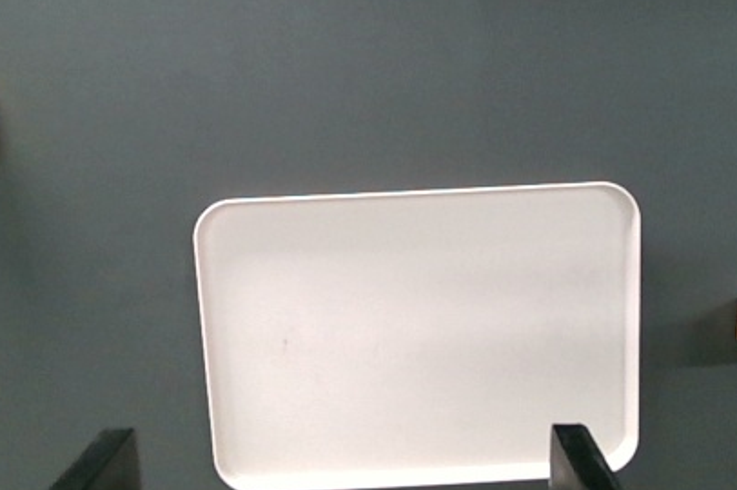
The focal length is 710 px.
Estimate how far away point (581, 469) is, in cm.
12.5
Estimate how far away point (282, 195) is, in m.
0.578
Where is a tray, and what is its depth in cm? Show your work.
Location: (418, 336)
Endpoints: (203, 348), (640, 328)
Span in pixels = √((640 - 203)² + (348 - 328)²) = 437 px
Actual span ≈ 37.1 cm
Distance from the camera = focal length · actual span / span in pixels = 710 · 37.1 / 437 = 60.3 cm
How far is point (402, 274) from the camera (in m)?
0.589
